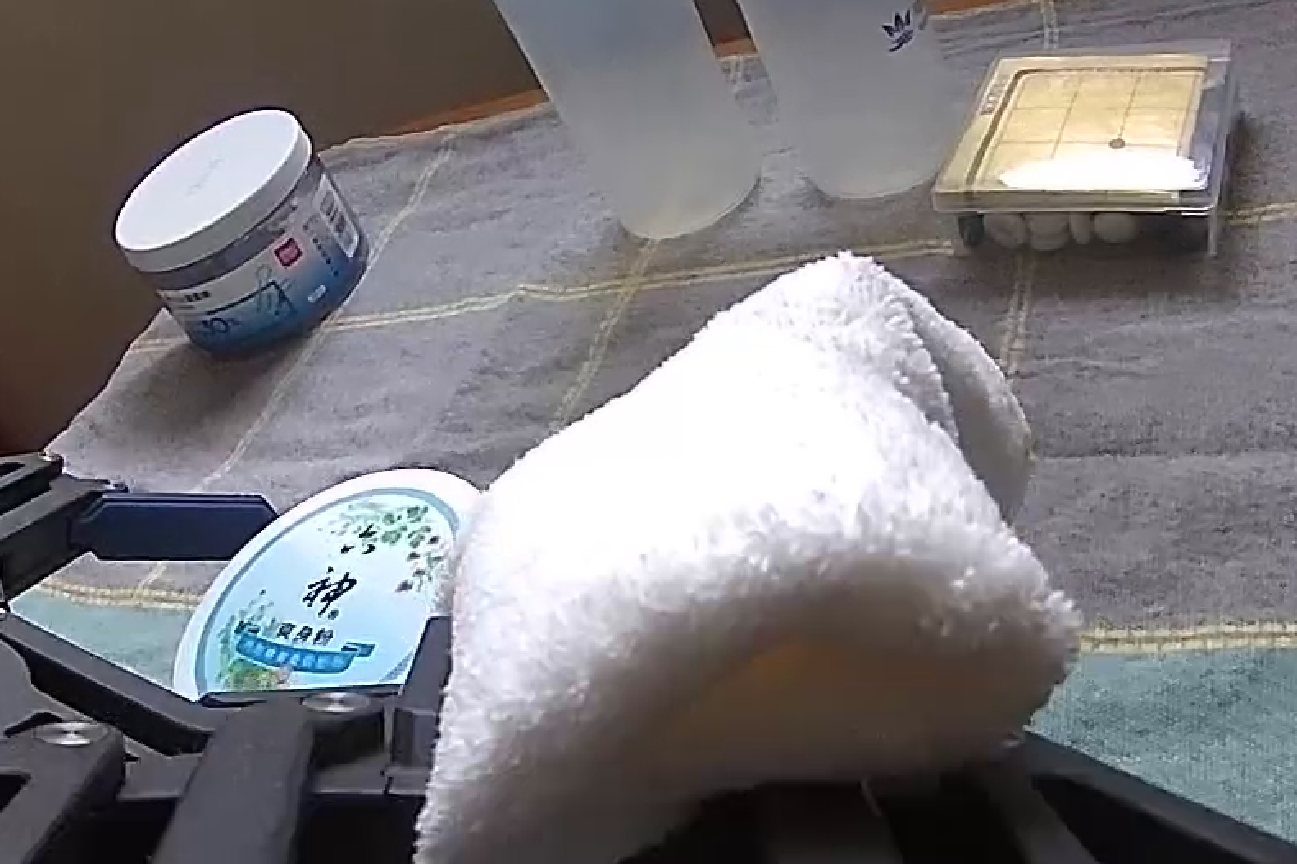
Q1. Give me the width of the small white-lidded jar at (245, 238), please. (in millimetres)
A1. Somewhere near 92 millimeters.

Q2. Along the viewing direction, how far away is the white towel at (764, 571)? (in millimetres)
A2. Approximately 77 millimeters.

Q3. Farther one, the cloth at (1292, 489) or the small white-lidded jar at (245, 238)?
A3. The small white-lidded jar.

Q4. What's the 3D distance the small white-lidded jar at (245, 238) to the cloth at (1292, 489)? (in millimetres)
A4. Just about 414 millimeters.

